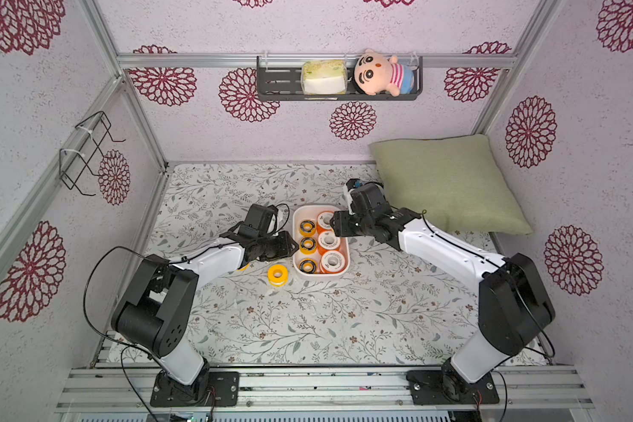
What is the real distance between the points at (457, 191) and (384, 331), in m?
0.470
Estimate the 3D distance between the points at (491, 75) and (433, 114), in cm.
20.4
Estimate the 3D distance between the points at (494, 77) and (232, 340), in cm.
112.3
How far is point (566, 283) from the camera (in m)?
0.813
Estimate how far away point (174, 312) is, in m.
0.460
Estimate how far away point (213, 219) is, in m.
1.079
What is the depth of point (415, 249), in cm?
60.4
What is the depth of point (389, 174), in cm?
107.8
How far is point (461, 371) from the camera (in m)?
0.637
